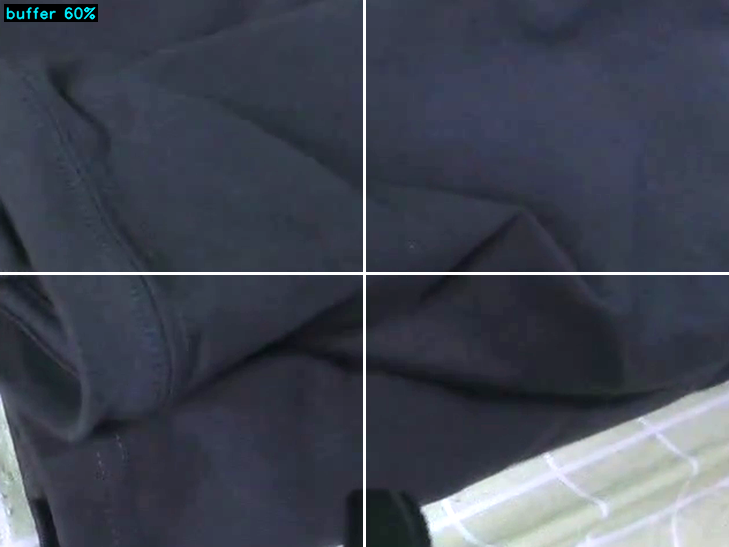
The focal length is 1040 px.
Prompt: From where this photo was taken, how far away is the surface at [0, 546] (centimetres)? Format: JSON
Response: {"estimate_cm": 26.6}

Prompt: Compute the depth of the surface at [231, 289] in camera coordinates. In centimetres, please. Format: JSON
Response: {"estimate_cm": 24.6}

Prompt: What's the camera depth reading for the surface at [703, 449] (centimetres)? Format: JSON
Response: {"estimate_cm": 42.3}

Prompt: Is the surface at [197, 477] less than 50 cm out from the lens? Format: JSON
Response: {"estimate": true}

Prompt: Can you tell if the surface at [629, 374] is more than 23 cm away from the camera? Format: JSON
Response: {"estimate": true}

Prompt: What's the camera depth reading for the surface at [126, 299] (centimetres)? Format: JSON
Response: {"estimate_cm": 23.5}

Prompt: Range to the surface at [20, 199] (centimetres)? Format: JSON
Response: {"estimate_cm": 24.1}

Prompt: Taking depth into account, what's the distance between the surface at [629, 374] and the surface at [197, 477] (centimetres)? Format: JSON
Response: {"estimate_cm": 14.7}

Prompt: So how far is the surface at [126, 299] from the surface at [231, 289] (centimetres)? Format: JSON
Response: {"estimate_cm": 2.6}

